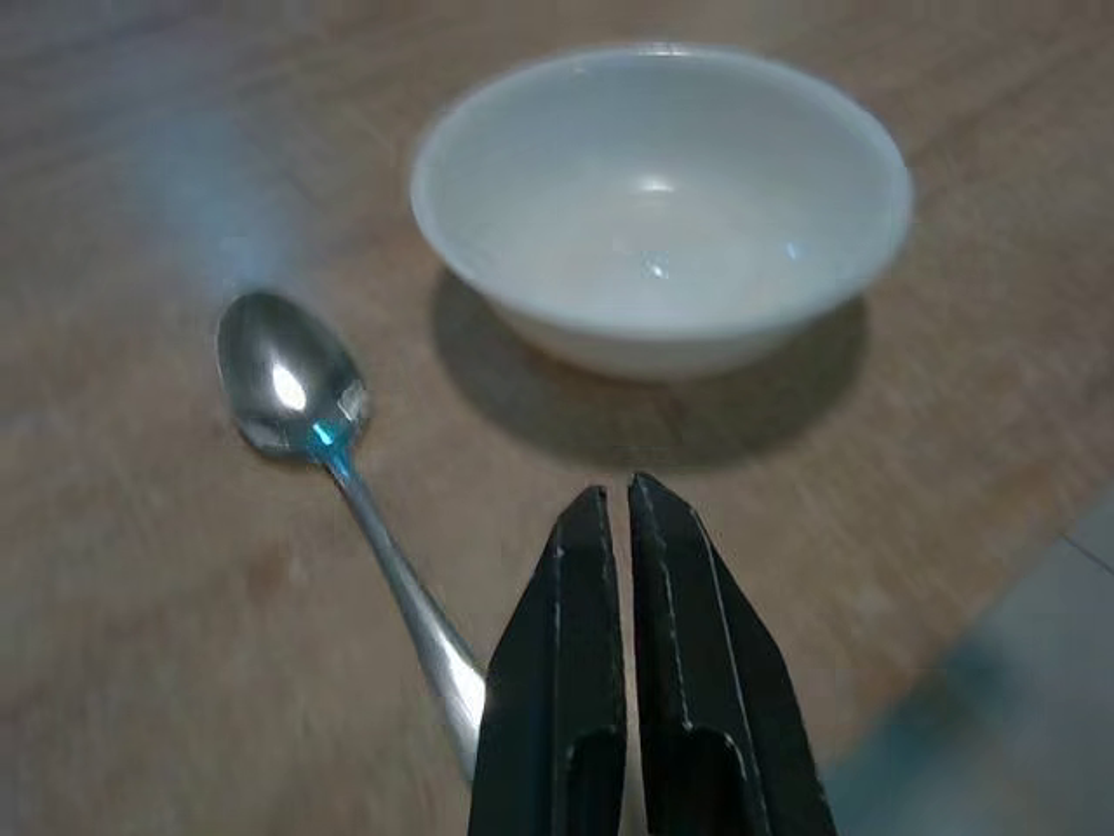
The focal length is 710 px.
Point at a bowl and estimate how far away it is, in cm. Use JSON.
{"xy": [658, 208], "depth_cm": 24.3}
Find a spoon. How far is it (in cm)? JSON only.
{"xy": [296, 392], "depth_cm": 19.8}
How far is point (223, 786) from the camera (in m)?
0.145
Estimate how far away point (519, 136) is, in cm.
22.8
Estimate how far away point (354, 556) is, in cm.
17.5
